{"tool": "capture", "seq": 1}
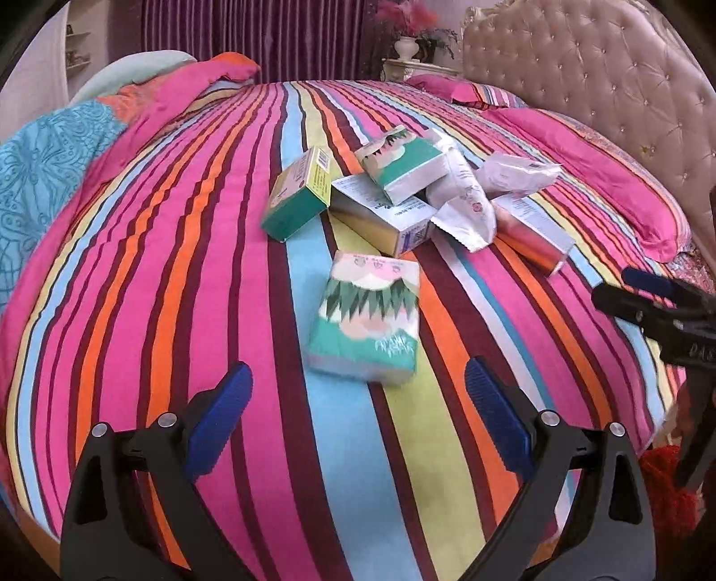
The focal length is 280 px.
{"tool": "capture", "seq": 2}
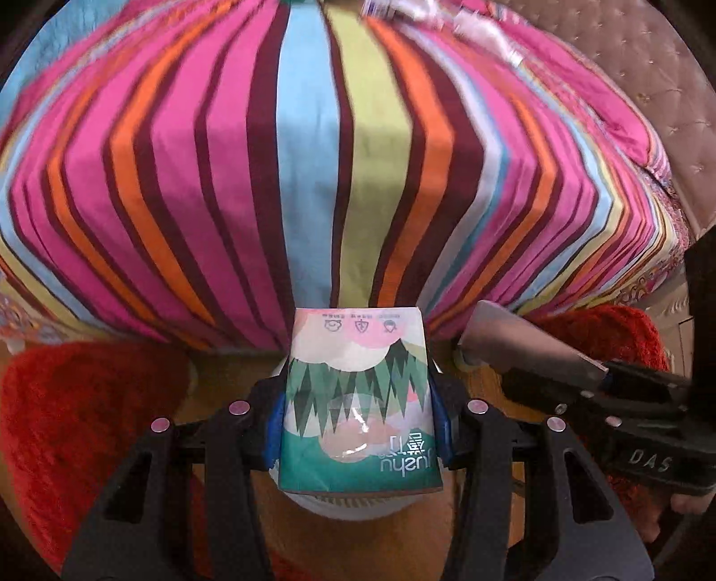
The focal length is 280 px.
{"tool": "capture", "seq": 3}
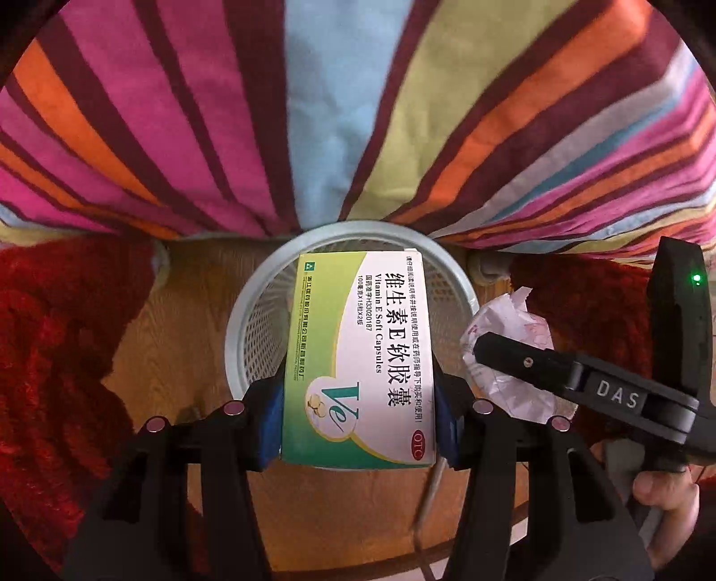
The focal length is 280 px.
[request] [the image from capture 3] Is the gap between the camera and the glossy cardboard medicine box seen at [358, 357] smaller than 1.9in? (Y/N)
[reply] N
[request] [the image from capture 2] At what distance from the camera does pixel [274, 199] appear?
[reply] 5.3in
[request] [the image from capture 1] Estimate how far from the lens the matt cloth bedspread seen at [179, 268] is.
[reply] 7.0in
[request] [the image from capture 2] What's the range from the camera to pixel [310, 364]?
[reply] 3.5in
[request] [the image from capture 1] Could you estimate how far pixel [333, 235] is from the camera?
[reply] 8.3in
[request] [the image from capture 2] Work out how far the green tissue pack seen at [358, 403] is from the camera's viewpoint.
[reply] 3.2in
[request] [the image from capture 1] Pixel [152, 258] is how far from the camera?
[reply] 7.2in
